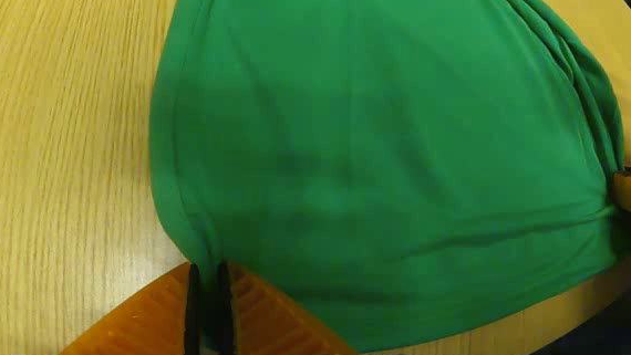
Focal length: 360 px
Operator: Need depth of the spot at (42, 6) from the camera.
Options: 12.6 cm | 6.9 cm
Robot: 12.6 cm
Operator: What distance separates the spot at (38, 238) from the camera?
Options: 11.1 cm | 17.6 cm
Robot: 11.1 cm
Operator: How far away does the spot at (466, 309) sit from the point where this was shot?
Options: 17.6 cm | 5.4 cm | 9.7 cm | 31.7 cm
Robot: 17.6 cm
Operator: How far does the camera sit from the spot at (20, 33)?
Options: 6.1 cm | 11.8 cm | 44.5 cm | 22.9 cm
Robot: 11.8 cm
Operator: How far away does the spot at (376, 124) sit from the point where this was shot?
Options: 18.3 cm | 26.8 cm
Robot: 18.3 cm
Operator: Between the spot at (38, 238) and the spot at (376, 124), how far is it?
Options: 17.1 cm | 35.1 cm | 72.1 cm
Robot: 17.1 cm
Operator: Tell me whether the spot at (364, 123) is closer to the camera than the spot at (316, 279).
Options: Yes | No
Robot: No
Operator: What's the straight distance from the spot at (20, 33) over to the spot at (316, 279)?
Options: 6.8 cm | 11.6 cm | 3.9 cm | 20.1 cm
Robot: 20.1 cm
